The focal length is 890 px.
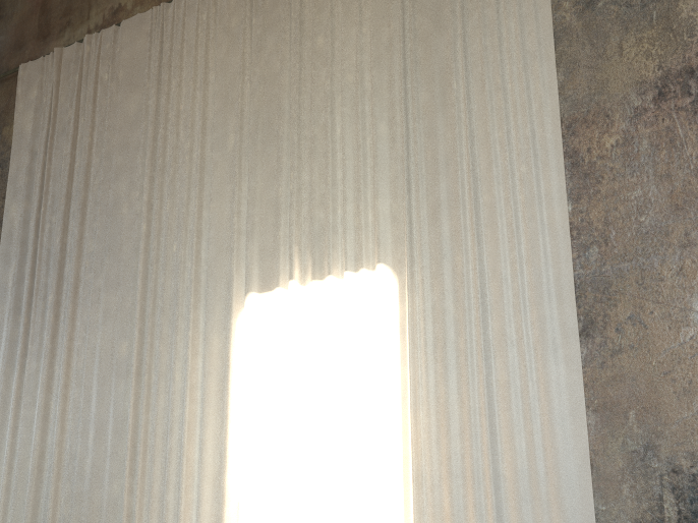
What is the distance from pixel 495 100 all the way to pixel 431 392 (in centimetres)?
290

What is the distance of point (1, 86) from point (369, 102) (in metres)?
6.64

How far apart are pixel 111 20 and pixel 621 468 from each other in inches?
364

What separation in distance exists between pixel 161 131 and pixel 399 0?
3.34 meters

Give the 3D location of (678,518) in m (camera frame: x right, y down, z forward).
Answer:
(2.59, 2.02, 6.73)

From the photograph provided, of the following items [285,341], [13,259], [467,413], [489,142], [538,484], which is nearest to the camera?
[538,484]

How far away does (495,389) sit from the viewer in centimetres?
779

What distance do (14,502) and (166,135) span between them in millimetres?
4679

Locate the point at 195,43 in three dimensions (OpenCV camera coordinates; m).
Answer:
(-1.84, -2.62, 11.37)

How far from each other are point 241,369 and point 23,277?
3.98 m

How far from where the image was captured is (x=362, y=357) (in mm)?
8605

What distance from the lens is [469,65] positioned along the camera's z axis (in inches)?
358

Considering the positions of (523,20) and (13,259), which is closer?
(523,20)

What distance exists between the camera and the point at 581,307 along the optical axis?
776cm

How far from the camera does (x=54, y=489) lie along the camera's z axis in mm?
10210

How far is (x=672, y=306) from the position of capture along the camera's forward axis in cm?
733

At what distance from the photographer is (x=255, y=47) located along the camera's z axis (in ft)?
35.4

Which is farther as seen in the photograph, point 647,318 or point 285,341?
point 285,341

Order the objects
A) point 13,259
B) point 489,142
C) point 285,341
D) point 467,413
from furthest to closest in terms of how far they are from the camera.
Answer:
point 13,259 → point 285,341 → point 489,142 → point 467,413

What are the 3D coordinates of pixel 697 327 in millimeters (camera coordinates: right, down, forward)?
(2864, 531, 7164)

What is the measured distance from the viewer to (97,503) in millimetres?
9860

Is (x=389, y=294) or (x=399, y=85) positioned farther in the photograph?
(x=399, y=85)

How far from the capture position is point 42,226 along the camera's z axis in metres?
11.8
